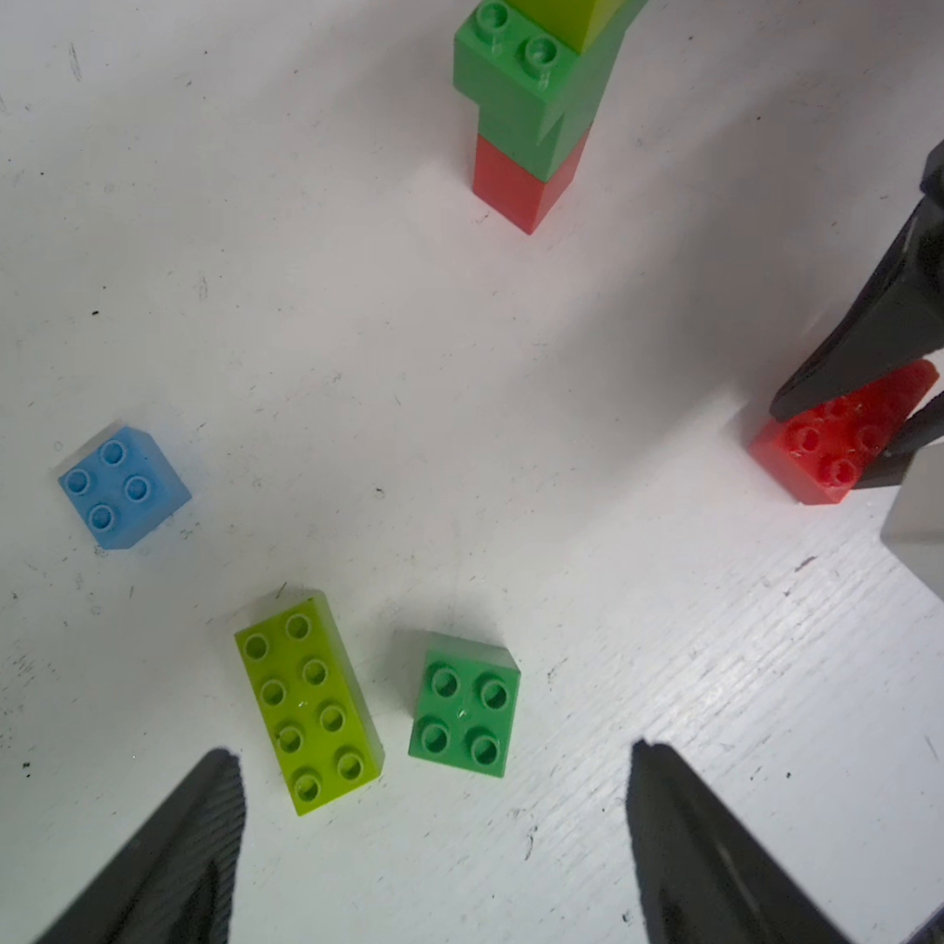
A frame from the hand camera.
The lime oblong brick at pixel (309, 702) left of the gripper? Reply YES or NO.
YES
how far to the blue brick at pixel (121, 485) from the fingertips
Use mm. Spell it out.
one hundred seventy-seven millimetres
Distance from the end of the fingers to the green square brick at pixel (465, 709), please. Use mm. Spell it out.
one hundred millimetres
